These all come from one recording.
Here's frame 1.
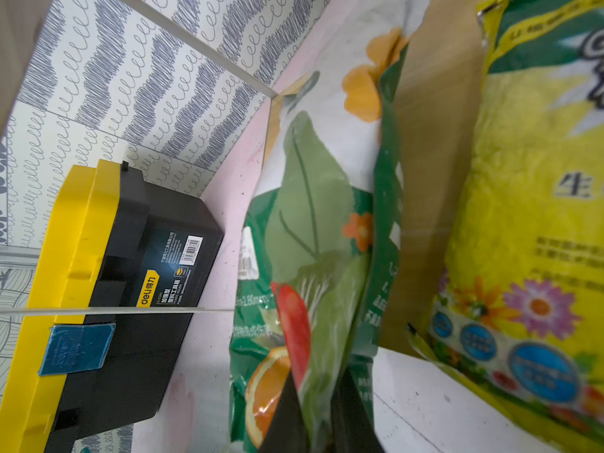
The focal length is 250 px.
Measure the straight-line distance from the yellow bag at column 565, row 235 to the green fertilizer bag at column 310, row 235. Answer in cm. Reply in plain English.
Close to 7.3 centimeters.
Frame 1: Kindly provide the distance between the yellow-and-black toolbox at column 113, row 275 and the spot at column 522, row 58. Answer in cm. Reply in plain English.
I'd say 40.5 centimeters.
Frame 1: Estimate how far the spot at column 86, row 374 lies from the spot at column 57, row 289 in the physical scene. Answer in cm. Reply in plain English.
11.4 centimeters
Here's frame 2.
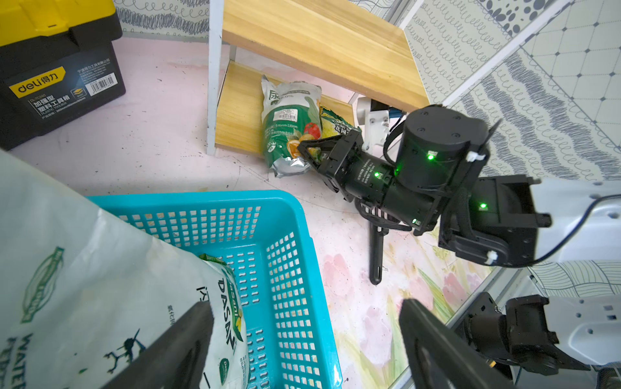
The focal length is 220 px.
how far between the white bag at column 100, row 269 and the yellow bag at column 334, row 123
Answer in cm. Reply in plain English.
I get 40.4 centimeters.
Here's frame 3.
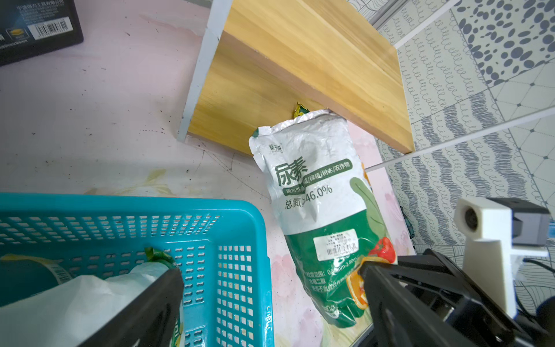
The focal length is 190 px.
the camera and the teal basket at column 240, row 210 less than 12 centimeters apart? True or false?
false
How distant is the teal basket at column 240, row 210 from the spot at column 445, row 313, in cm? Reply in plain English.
About 20.9 centimeters, straight-line.
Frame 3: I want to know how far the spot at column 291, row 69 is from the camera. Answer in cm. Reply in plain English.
The spot at column 291, row 69 sits about 18.3 centimeters away.
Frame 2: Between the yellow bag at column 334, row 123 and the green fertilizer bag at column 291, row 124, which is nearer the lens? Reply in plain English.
The green fertilizer bag, it seems.
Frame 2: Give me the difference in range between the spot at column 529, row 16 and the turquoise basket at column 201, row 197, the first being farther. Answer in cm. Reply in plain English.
Depth difference is 23.1 centimeters.
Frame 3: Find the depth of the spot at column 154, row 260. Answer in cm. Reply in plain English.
Estimated at 24.6 centimeters.
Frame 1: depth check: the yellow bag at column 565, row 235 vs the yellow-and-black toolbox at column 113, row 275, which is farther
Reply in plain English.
I'd go with the yellow-and-black toolbox.
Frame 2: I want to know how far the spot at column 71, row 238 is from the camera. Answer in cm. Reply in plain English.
Estimated at 11.7 centimeters.
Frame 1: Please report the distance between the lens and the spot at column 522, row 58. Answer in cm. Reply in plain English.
Around 8.3 centimeters.
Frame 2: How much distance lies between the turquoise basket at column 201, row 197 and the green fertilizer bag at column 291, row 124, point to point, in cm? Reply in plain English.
Just about 18.1 centimeters.
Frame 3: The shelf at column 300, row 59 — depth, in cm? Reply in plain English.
Its depth is about 19.4 centimeters.
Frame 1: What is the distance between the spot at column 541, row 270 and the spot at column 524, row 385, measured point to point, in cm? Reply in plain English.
My estimate is 3.1 centimeters.
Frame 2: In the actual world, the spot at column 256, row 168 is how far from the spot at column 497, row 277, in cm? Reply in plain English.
Around 59.5 centimeters.
